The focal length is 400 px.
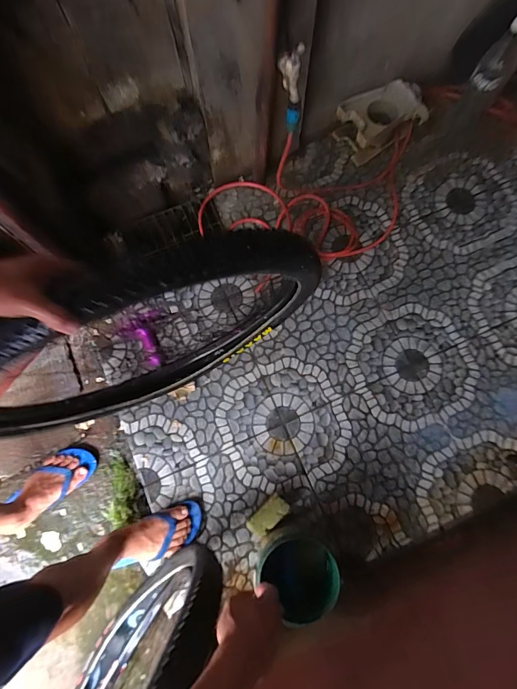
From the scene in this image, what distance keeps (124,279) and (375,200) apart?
1.005 meters

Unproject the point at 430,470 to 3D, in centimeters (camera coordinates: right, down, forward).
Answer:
(45.1, 32.9, 103.3)

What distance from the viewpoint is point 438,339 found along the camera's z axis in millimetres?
1119

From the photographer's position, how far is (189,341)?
113.1 centimetres

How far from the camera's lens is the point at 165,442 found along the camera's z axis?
104.7 cm

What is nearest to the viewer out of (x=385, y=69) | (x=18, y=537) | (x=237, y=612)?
(x=237, y=612)

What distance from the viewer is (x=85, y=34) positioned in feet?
2.623

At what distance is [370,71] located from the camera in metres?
1.181

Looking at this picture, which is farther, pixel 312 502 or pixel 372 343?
pixel 372 343

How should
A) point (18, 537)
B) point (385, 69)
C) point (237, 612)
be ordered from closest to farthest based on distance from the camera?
point (237, 612) → point (18, 537) → point (385, 69)

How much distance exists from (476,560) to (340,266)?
78.9 cm

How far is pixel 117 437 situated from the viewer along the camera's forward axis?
1076 mm

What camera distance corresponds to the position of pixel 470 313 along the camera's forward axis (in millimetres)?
1136

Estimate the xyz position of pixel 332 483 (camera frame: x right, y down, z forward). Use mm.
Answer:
(193, 361, 1027)

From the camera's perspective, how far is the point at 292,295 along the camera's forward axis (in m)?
0.871

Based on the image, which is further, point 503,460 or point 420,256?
point 420,256

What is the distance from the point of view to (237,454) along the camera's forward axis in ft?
3.437

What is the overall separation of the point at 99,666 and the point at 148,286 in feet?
3.304

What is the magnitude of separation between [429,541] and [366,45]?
1352mm

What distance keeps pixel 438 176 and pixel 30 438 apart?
142.5 centimetres

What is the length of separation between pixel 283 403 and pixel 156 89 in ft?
2.737

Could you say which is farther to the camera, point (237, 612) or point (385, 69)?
point (385, 69)

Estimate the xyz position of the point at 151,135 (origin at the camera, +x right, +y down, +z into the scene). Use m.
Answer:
(-0.273, -0.536, 1.015)
